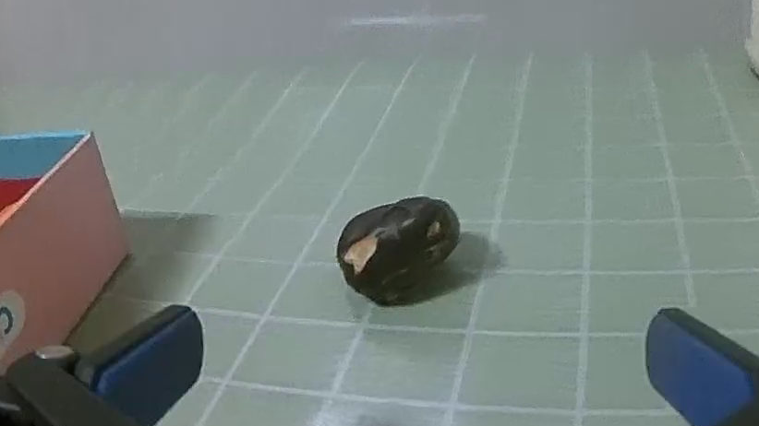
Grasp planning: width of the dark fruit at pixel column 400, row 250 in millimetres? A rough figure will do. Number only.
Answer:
31
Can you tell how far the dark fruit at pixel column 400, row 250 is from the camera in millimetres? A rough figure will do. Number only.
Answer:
225
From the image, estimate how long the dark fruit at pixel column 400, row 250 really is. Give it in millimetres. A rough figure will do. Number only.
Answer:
43
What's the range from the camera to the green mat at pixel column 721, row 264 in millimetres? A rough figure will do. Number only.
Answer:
234
